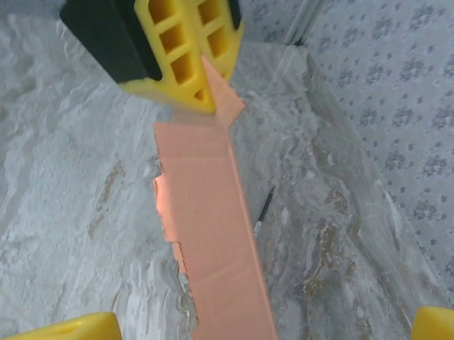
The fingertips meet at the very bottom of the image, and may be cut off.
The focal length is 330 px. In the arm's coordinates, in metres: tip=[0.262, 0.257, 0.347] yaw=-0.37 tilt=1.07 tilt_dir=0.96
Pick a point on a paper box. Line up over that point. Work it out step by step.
Paper box: at (220, 267)
Spot straight below the gripper: (239, 339)
Error right in the picture ≈ -0.010 m
Error up in the picture ≈ 0.021 m
Picture right, in the arm's axes = (cos(yaw), sin(yaw)) = (cos(-0.37), sin(-0.37)) = (0.932, -0.362)
Picture up, in the arm's axes = (-sin(yaw), cos(yaw)) = (0.362, 0.932)
Move = error right × picture right + error up × picture up = -0.010 × (0.932, -0.362) + 0.021 × (0.362, 0.932) = (-0.002, 0.023) m
New position = tip + move = (0.262, 0.257) + (-0.002, 0.023) = (0.260, 0.280) m
Length of the move = √((-0.002)² + 0.023²) = 0.023 m
Lined up before moving (within 0.02 m)? 0.023 ≥ 0.02, so no
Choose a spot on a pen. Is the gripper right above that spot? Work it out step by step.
Pen: at (263, 210)
Spot straight below the gripper: (239, 339)
Error right in the picture ≈ 0.138 m
Error up in the picture ≈ 0.250 m
Picture right, in the arm's axes = (cos(yaw), sin(yaw)) = (cos(-0.37), sin(-0.37)) = (0.932, -0.362)
Picture up, in the arm's axes = (-sin(yaw), cos(yaw)) = (0.362, 0.932)
Move = error right × picture right + error up × picture up = 0.138 × (0.932, -0.362) + 0.250 × (0.362, 0.932) = (0.219, 0.183) m
New position = tip + move = (0.262, 0.257) + (0.219, 0.183) = (0.481, 0.440) m
Length of the move = √(0.219² + 0.183²) = 0.285 m
Lined up (within 0.02 m)? 0.285 ≥ 0.02, so no
